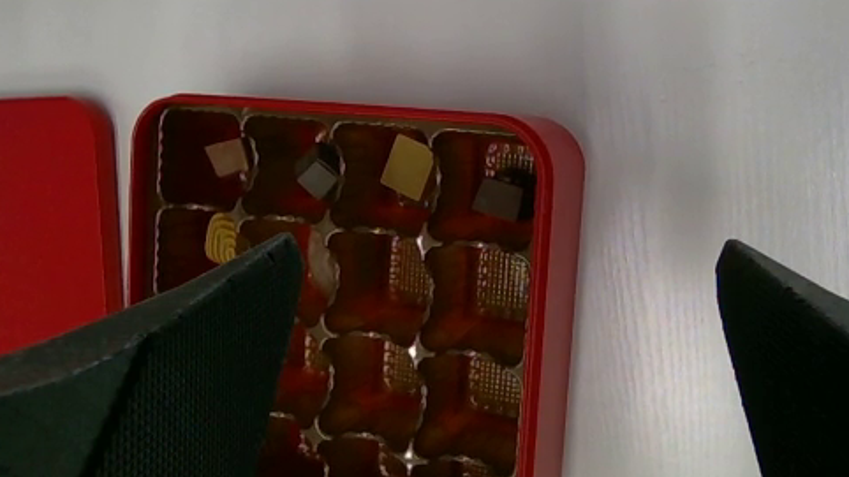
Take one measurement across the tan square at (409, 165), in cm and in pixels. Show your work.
True span ≈ 2.3 cm
Edge pixels: (400, 193), (418, 143)
Span in pixels = √((418 − 400)² + (193 − 143)²) = 53 px
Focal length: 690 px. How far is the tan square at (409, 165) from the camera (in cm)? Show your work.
Depth = focal length × true span ÷ span in pixels = 690 × 2.3 ÷ 53 = 29.9 cm
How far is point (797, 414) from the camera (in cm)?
10.7
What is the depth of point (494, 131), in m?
0.247
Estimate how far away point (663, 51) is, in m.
0.277
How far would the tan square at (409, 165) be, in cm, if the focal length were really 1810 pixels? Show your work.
Depth = focal length × true span ÷ span in pixels = 1810 × 2.3 ÷ 53 = 78.5 cm
